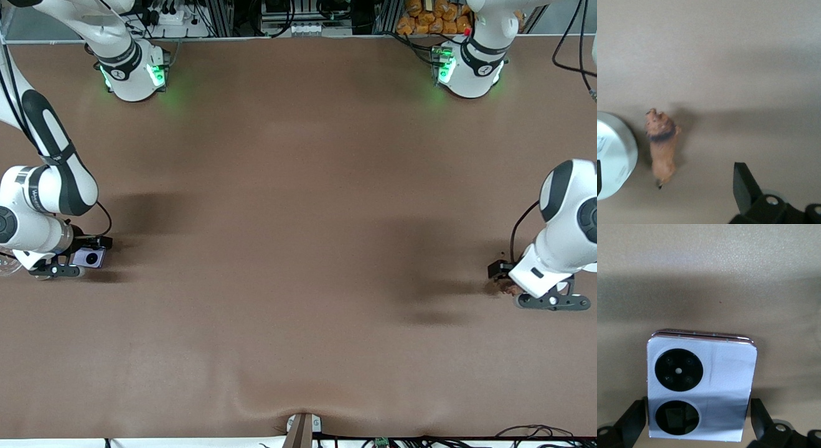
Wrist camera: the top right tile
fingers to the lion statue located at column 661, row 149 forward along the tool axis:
3.3 inches
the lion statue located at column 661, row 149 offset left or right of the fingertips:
left 0.5 inches
